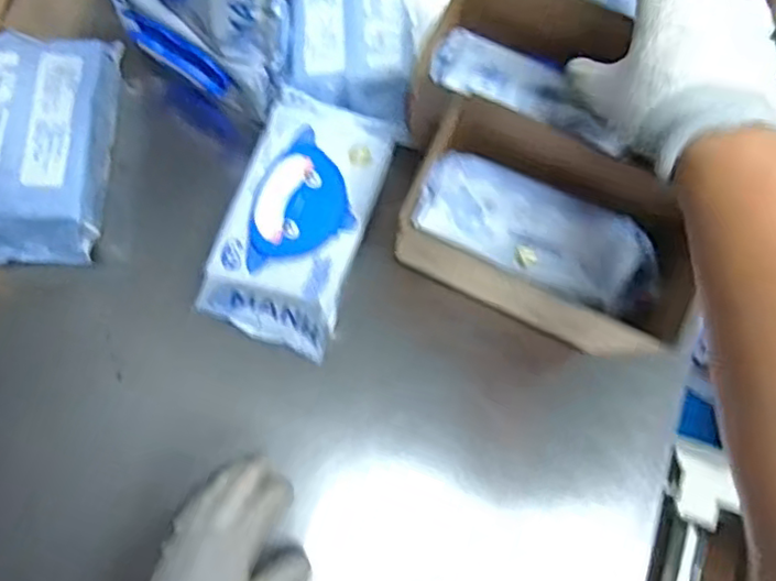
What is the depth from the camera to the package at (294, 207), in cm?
55.6
